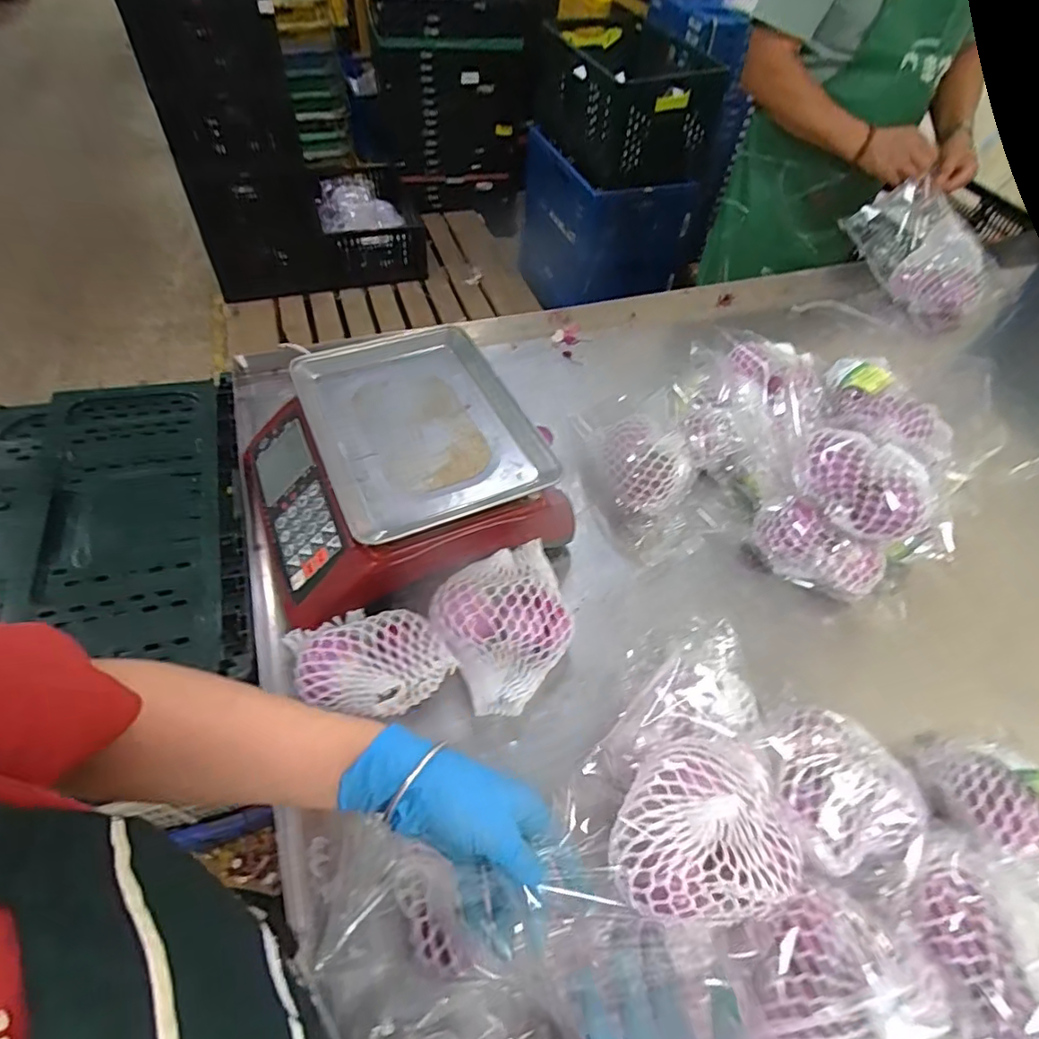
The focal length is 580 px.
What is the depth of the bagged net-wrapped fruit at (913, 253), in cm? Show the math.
Opposite edges: (879, 193), (967, 316)
Physical size ≈ 29.6 cm
Size in the image = √((967 − 879)² + (316 − 193)²) = 151 px
Distance from the camera = focal length × physical size / size in the image = 580 × 29.6 / 151 = 113.7 cm
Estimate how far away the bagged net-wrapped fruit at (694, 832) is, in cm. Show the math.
Opposite edges: (608, 853), (804, 853)
Physical size ≈ 15.2 cm
Size in the image = 804 − 608 = 196 px
Distance from the camera = focal length × physical size / size in the image = 580 × 15.2 / 196 = 45.0 cm
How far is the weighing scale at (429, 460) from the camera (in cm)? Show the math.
Opposite edges: (252, 525), (541, 432)
Physical size ≈ 37.6 cm
Size in the image = √((541 − 252)² + (525 − 432)²) = 304 px
Distance from the camera = focal length × physical size / size in the image = 580 × 37.6 / 304 = 71.7 cm
